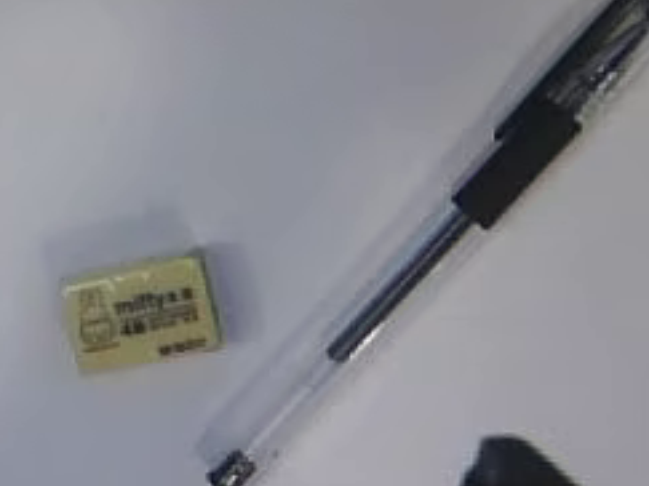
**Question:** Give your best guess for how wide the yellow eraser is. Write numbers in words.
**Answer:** two centimetres

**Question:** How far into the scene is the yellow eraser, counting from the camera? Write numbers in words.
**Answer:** twenty-nine centimetres

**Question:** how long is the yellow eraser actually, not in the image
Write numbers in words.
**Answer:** three centimetres

